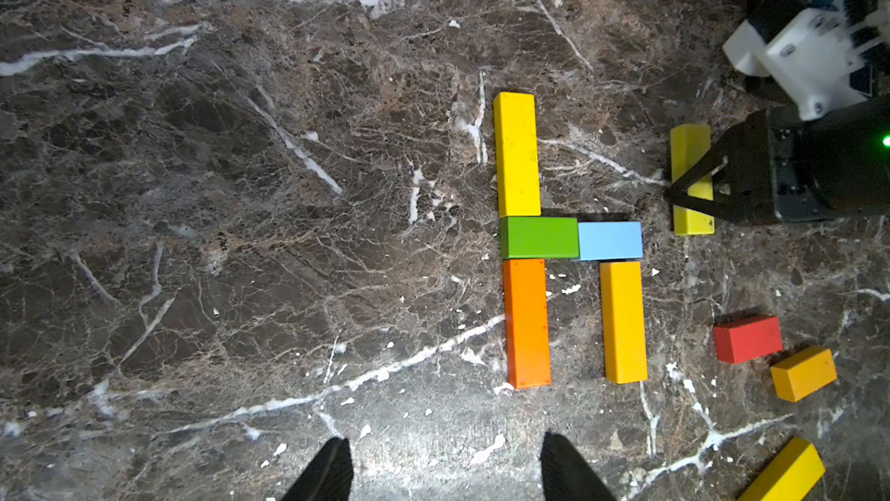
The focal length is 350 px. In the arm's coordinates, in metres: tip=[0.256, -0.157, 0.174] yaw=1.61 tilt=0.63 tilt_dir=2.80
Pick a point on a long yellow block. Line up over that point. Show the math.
Long yellow block: pixel (792, 472)
Spot straight below the gripper: (382, 353)
Error right in the image ≈ 0.366 m
Error up in the image ≈ -0.112 m
Image right, in the arm's axes = (cos(yaw), sin(yaw)) = (cos(1.61), sin(1.61)) = (-0.039, 0.999)
Image up, in the arm's axes = (-sin(yaw), cos(yaw)) = (-0.999, -0.039)
Move = error right × image right + error up × image up = 0.366 × (-0.039, 0.999) + (-0.112) × (-0.999, -0.039) = (0.098, 0.370) m
Target = tip + move = (0.256, -0.157) + (0.098, 0.370) = (0.354, 0.213) m
Distance to move = √(0.098² + 0.370²) = 0.383 m
Lined up to begin with (within 0.02 m)? 0.383 ≥ 0.02, so no
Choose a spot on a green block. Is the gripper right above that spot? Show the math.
Green block: pixel (535, 237)
Spot straight below the gripper: (382, 353)
Error right in the image ≈ 0.112 m
Error up in the image ≈ 0.079 m
Image right, in the arm's axes = (cos(yaw), sin(yaw)) = (cos(1.61), sin(1.61)) = (-0.039, 0.999)
Image up, in the arm's axes = (-sin(yaw), cos(yaw)) = (-0.999, -0.039)
Move = error right × image right + error up × image up = 0.112 × (-0.039, 0.999) + 0.079 × (-0.999, -0.039) = (-0.083, 0.109) m
Target = tip + move = (0.256, -0.157) + (-0.083, 0.109) = (0.173, -0.048) m
Distance to move = √((-0.083)² + 0.109²) = 0.137 m
Lined up (within 0.02 m)? 0.137 ≥ 0.02, so no
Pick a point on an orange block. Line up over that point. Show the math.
Orange block: pixel (528, 350)
Spot straight below the gripper: (382, 353)
Error right in the image ≈ 0.105 m
Error up in the image ≈ 0.000 m
Image right, in the arm's axes = (cos(yaw), sin(yaw)) = (cos(1.61), sin(1.61)) = (-0.039, 0.999)
Image up, in the arm's axes = (-sin(yaw), cos(yaw)) = (-0.999, -0.039)
Move = error right × image right + error up × image up = 0.105 × (-0.039, 0.999) + 0.000 × (-0.999, -0.039) = (-0.004, 0.105) m
Target = tip + move = (0.256, -0.157) + (-0.004, 0.105) = (0.252, -0.052) m
Distance to move = √((-0.004)² + 0.105²) = 0.105 m
Lined up to begin with (within 0.02 m)? 0.105 ≥ 0.02, so no
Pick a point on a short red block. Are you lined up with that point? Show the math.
Short red block: pixel (748, 340)
Spot straight below the gripper: (382, 353)
Error right in the image ≈ 0.321 m
Error up in the image ≈ -0.001 m
Image right, in the arm's axes = (cos(yaw), sin(yaw)) = (cos(1.61), sin(1.61)) = (-0.039, 0.999)
Image up, in the arm's axes = (-sin(yaw), cos(yaw)) = (-0.999, -0.039)
Move = error right × image right + error up × image up = 0.321 × (-0.039, 0.999) + (-0.001) × (-0.999, -0.039) = (-0.012, 0.321) m
Target = tip + move = (0.256, -0.157) + (-0.012, 0.321) = (0.244, 0.164) m
Distance to move = √((-0.012)² + 0.321²) = 0.321 m
Lined up (within 0.02 m)? 0.321 ≥ 0.02, so no
